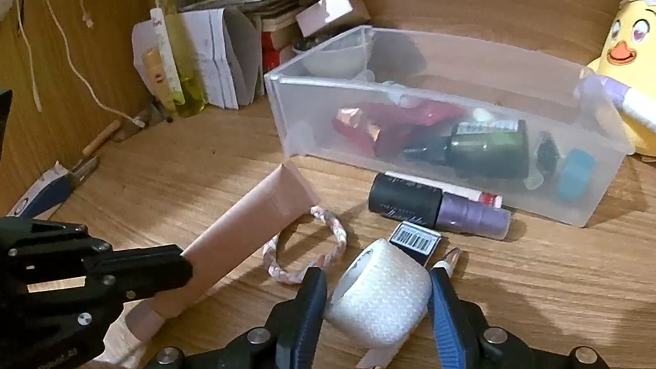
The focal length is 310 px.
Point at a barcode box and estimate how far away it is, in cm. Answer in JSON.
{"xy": [414, 242], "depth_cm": 18.2}
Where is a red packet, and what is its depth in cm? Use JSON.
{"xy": [379, 123], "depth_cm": 20.6}
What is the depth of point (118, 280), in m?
0.105
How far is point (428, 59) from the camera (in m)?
0.309
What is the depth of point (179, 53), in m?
0.305
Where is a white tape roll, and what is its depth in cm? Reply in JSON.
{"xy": [379, 298], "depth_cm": 9.7}
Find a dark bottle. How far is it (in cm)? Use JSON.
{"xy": [485, 148], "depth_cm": 18.4}
